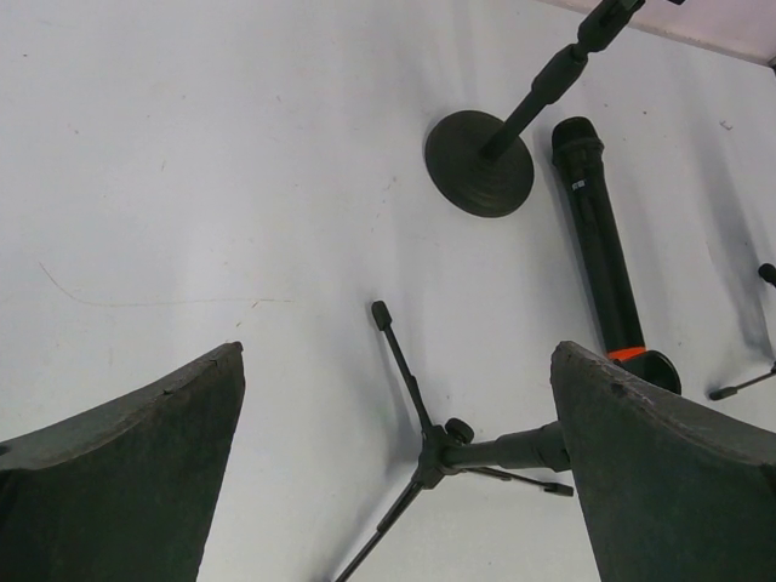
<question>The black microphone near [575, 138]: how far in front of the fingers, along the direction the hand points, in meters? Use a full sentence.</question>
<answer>Only counting the approach direction, the black microphone near [575, 138] is forward of the fingertip plane by 0.36 m.</answer>
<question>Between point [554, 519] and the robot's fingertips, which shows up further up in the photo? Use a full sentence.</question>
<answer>The robot's fingertips are further up in the photo.</answer>
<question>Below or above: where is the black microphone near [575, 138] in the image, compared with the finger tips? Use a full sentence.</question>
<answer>The black microphone near [575, 138] appears above the finger tips in the image.</answer>
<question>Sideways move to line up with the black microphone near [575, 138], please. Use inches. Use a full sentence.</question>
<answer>Measured left/right from the fingertips, the black microphone near [575, 138] sits 7 in right.</answer>
